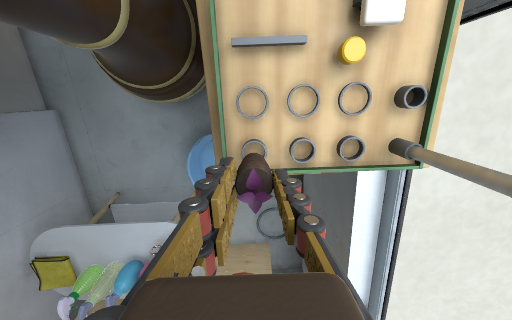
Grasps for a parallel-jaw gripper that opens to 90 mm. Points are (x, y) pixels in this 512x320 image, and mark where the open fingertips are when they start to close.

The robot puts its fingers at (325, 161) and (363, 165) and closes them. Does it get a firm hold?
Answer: No

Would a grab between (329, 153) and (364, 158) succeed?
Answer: Yes

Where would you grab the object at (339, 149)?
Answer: [[331, 142], [368, 148]]

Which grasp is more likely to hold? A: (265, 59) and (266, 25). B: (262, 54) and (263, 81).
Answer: A

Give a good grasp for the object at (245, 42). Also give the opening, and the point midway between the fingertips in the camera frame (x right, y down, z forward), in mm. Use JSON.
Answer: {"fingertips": [[268, 56], [269, 28]], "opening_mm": 31, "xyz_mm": [16, -144, 250]}

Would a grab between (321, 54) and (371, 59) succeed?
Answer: Yes

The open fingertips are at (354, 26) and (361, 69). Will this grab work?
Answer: No

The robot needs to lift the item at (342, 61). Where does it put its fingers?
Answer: [[341, 32], [352, 73]]

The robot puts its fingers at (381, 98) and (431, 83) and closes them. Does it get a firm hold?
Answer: Yes

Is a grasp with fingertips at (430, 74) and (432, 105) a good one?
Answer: No

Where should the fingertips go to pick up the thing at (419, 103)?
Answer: [[402, 116], [411, 76]]

